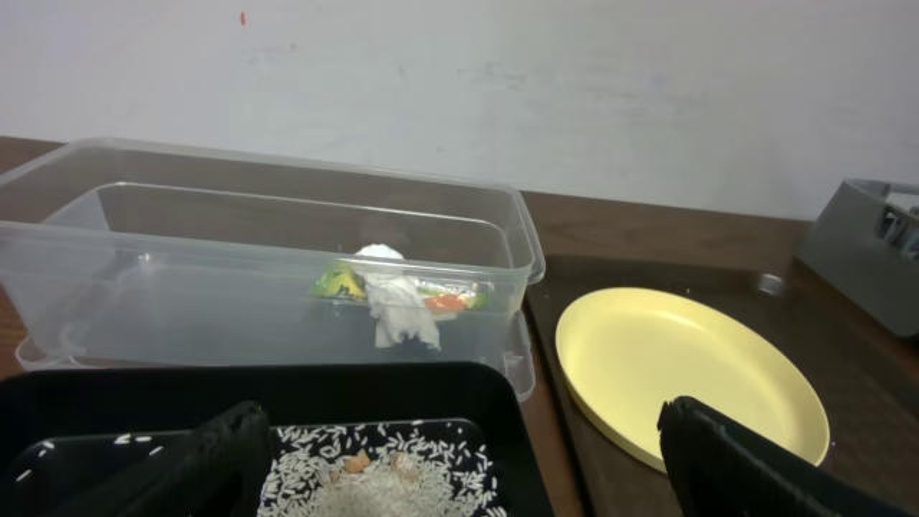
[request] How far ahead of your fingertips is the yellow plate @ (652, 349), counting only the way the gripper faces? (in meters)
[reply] The along-axis distance from the fingertips to the yellow plate @ (652, 349) works out to 0.228 meters.
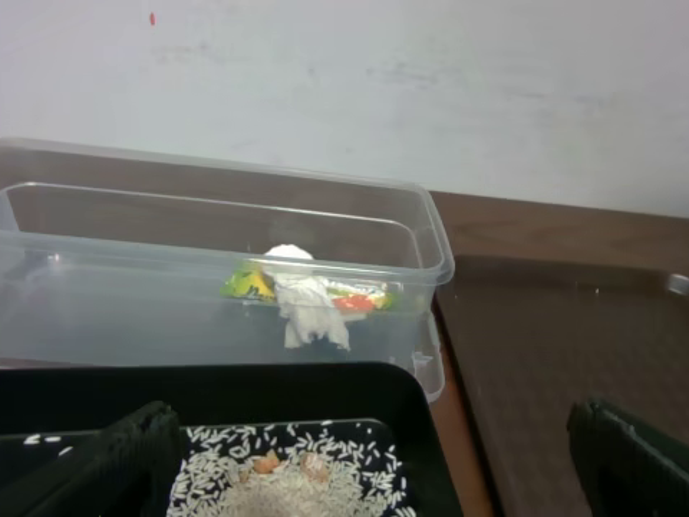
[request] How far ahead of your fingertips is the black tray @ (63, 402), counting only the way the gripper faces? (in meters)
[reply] The along-axis distance from the fingertips to the black tray @ (63, 402) works out to 0.115 meters.
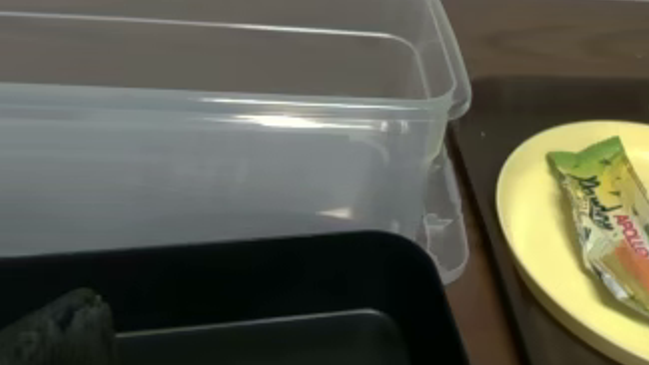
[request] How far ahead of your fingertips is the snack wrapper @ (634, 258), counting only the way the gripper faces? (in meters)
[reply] The along-axis distance from the fingertips to the snack wrapper @ (634, 258) works out to 0.184 meters.
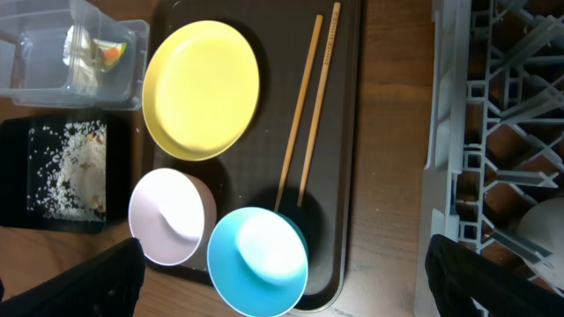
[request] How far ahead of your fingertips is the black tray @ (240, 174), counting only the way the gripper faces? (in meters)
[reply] The along-axis distance from the fingertips to the black tray @ (240, 174) works out to 0.252 meters.
